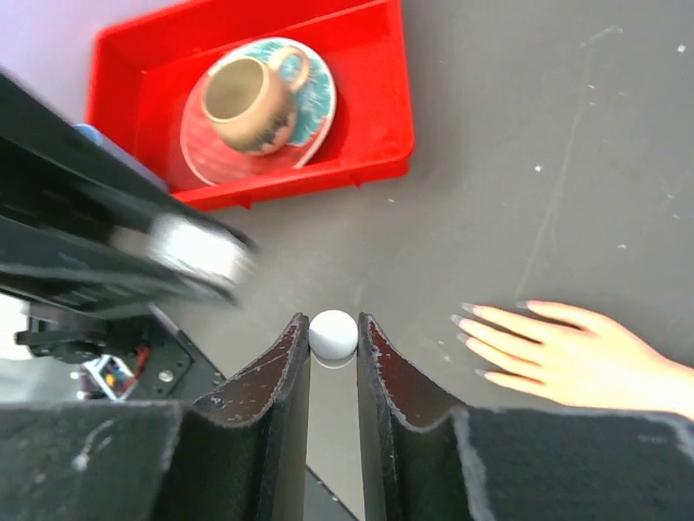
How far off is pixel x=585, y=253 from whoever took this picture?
16.4 in
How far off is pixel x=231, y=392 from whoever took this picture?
3.2 in
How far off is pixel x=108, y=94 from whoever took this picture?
23.5 in
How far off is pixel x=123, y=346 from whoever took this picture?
19.9 in
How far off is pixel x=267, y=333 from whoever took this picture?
19.7 in
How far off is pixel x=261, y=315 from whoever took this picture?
20.0 in
